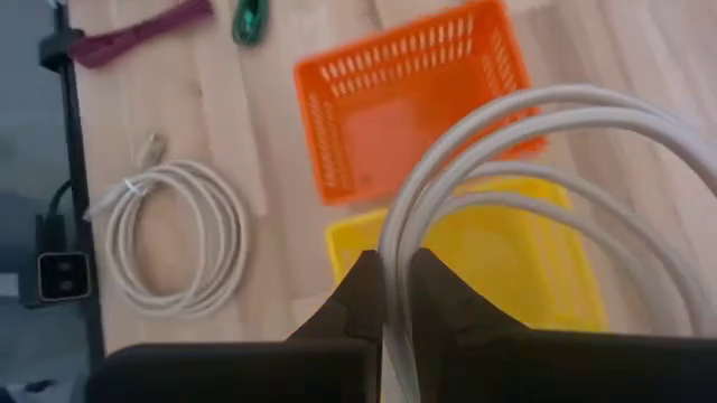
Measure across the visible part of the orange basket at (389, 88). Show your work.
Actual size ≈ 15.1 cm
Edges: (307, 140), (523, 65)
Apparent size = √((523 − 307)² + (140 − 65)²) = 229 px
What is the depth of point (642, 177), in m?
0.260
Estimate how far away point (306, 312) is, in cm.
30.7
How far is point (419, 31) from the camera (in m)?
0.260
